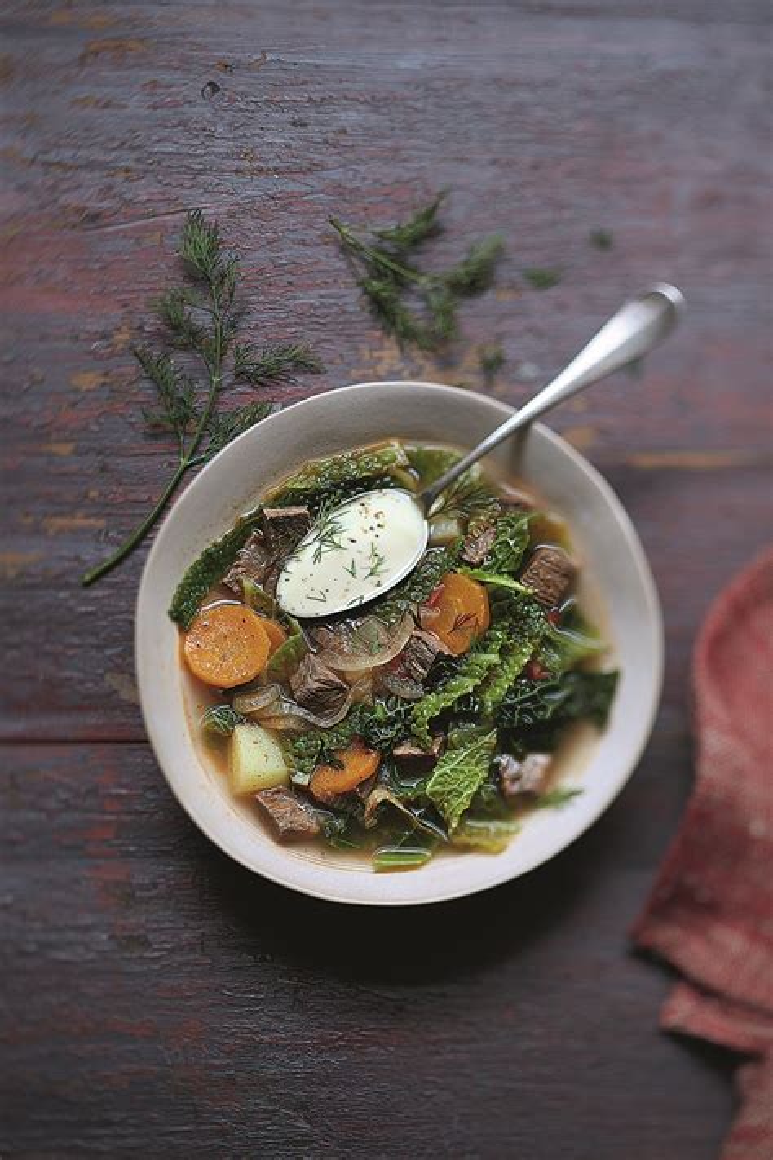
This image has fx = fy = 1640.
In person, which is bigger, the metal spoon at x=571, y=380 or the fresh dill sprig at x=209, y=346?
The metal spoon
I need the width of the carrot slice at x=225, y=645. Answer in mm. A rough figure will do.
Approximately 30 millimeters
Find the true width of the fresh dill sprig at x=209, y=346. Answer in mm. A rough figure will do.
Approximately 63 millimeters
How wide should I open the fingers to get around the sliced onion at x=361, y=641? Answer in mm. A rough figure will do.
Approximately 17 millimeters
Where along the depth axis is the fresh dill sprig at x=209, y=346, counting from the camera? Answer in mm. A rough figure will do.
Approximately 547 millimeters
